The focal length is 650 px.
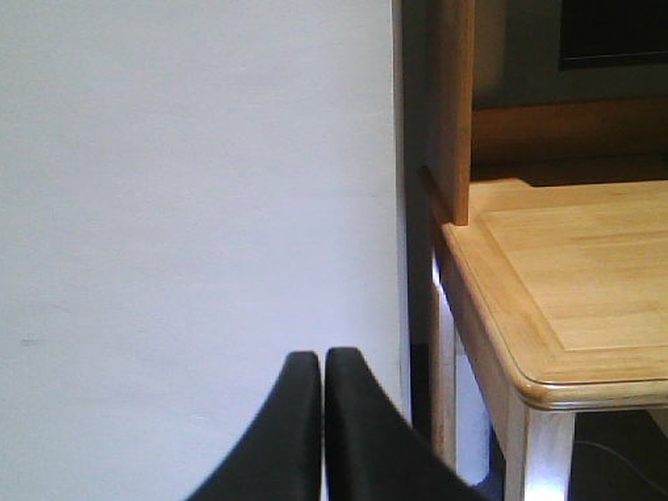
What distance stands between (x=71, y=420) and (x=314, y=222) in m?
0.426

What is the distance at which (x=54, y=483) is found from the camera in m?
0.906

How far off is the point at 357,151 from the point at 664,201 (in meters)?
0.356

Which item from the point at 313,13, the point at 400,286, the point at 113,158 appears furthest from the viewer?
the point at 400,286

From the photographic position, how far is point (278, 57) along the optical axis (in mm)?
676

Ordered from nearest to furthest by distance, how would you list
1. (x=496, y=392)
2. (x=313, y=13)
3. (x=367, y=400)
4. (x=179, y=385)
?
1. (x=367, y=400)
2. (x=496, y=392)
3. (x=313, y=13)
4. (x=179, y=385)

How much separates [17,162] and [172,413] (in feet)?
1.214

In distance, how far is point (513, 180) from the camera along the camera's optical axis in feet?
2.855

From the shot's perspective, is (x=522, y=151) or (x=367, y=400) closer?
(x=367, y=400)

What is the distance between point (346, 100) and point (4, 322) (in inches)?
19.68

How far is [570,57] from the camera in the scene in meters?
0.748

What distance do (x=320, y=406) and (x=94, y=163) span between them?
2.258 ft

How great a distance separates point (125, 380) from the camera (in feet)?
2.754

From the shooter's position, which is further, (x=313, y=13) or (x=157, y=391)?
(x=157, y=391)

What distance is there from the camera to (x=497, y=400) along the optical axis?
21.40 inches

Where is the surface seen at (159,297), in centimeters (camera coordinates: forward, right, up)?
(79.2, -21.2, -5.8)

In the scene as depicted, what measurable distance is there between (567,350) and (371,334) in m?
0.341

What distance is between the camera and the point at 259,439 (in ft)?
0.283

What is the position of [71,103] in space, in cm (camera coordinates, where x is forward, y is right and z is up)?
(69.2, -28.1, 15.8)

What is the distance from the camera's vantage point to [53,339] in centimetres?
81.4

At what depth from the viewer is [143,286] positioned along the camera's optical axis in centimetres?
78.5

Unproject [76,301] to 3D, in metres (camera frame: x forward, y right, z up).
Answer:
(0.793, -0.313, -0.062)

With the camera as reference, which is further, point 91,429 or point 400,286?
point 91,429
